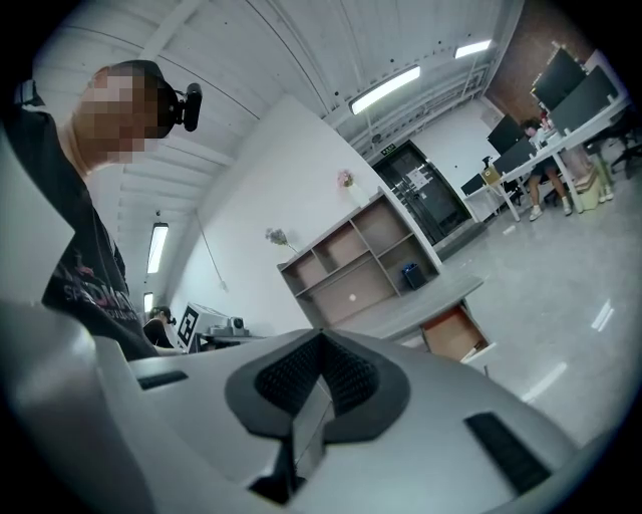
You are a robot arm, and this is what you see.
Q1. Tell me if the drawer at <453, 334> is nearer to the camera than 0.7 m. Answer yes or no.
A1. Yes

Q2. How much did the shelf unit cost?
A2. The photo doesn't show what the shelf unit cost, so I can't tell.

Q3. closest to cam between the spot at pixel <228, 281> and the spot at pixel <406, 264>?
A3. spot at pixel <406, 264>

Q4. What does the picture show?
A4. A tilted fisheye view past a gripper shows a white-walled office with a shelved desk, a person in a dark shirt and headgear on the left, and desks with monitors on the right.

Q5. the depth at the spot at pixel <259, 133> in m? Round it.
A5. 1.2

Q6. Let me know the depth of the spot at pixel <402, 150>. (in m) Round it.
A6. 2.8

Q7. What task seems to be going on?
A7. Possibly opening or closing a drawer

